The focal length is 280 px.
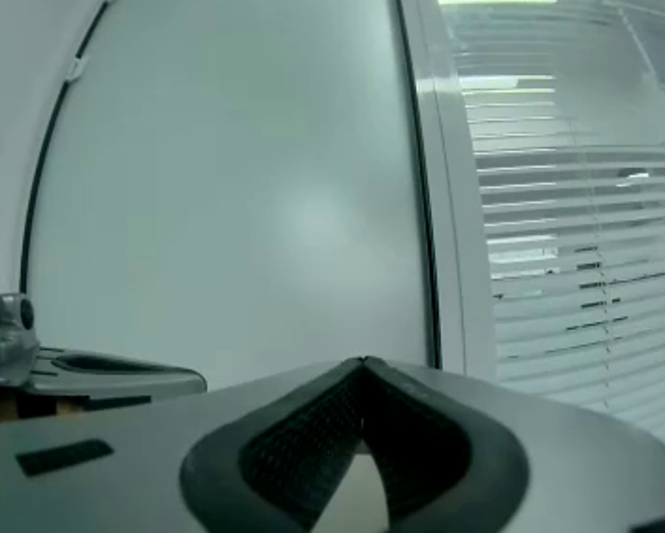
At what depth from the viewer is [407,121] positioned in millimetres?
299

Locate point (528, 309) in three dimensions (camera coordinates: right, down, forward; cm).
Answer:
(20.0, 5.1, 25.7)

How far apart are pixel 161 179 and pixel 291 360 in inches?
12.92

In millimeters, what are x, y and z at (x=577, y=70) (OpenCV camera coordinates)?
(316, -245, 233)

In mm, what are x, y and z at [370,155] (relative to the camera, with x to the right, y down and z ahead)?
(43, -129, 312)

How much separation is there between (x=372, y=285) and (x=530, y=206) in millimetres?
194

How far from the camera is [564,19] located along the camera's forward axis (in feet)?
0.76

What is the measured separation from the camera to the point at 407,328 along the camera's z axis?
296 millimetres

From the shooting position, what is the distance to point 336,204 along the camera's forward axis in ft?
1.06

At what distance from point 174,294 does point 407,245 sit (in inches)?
12.55

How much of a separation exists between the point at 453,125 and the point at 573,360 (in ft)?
0.96

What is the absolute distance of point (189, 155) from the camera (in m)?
0.39

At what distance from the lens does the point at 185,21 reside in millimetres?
418

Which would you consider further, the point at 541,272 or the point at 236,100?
the point at 236,100

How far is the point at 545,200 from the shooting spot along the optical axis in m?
0.25

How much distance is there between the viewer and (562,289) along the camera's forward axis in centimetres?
24.7

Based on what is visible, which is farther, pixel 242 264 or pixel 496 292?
pixel 242 264

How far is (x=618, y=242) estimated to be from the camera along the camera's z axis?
228mm

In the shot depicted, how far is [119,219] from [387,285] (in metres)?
0.44

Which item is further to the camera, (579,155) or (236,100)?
(236,100)

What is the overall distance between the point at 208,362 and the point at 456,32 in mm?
547
